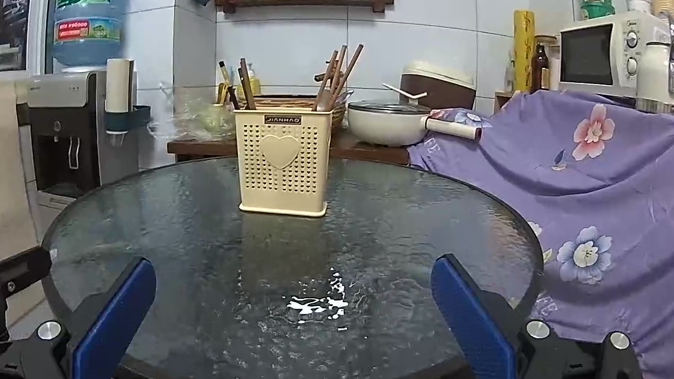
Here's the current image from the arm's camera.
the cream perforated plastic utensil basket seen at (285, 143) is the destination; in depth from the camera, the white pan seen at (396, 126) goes closer
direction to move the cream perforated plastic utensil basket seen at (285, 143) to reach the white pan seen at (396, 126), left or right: right
